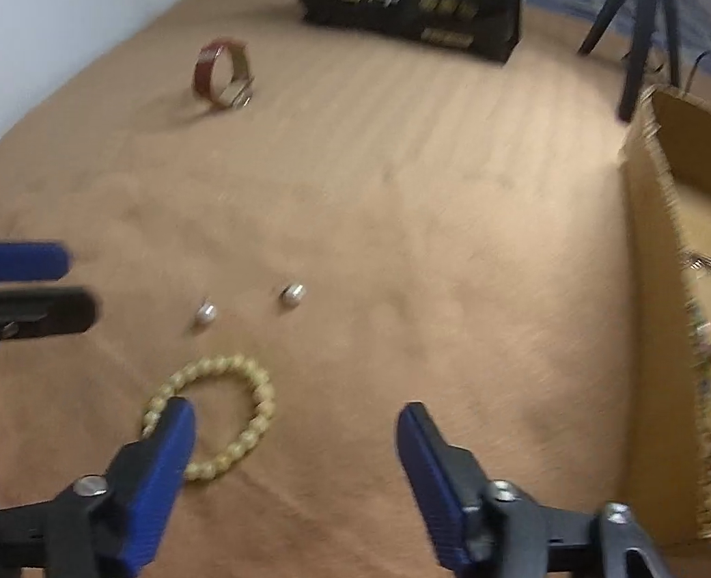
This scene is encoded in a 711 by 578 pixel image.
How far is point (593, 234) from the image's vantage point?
0.712ft

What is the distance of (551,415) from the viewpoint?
164 mm

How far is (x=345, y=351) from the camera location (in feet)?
0.611

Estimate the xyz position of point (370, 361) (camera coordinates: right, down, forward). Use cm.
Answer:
(0.7, 3.2, 18.3)

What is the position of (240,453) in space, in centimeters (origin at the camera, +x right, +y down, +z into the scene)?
(-4.6, 6.9, 16.0)

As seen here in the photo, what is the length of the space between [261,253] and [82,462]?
145 mm

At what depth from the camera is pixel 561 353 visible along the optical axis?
180 millimetres

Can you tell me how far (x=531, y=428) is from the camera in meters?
0.162

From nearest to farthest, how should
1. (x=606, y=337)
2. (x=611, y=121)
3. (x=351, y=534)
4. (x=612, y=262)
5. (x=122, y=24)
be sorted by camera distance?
(x=351, y=534)
(x=606, y=337)
(x=612, y=262)
(x=611, y=121)
(x=122, y=24)

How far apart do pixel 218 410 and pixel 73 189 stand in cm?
22.6

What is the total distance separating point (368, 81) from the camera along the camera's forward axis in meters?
0.314

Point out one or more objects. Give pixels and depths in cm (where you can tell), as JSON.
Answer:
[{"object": "earrings", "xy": [205, 313], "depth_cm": 19.7}, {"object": "bracelet", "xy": [213, 415]}]

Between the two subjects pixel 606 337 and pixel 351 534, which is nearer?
pixel 351 534

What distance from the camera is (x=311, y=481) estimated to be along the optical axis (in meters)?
0.155

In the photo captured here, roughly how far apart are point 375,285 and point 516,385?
82 millimetres

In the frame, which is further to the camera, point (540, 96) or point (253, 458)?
point (540, 96)

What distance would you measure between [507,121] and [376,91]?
10.3 cm

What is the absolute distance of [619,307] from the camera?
19.0cm
